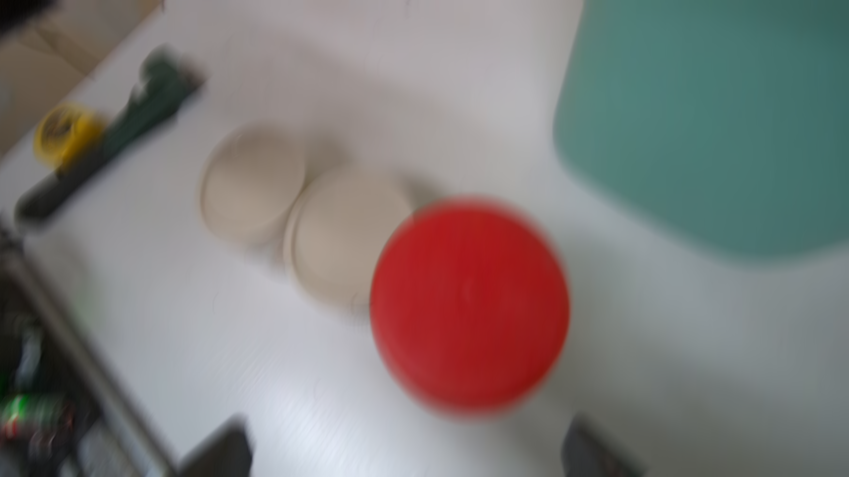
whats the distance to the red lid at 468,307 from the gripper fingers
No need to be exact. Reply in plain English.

Looks like 5cm.

